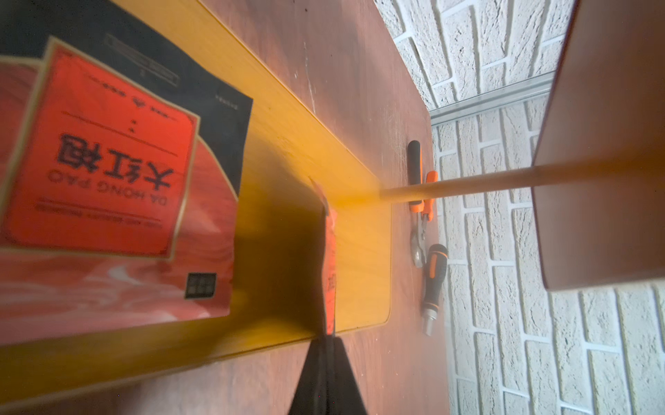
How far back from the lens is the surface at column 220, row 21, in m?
0.110 m
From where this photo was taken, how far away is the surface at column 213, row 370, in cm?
10.1 cm
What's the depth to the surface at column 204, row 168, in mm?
92 mm
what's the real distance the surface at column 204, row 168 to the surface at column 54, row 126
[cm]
3.9 cm
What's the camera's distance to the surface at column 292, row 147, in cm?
14.4 cm
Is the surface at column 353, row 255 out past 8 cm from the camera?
yes
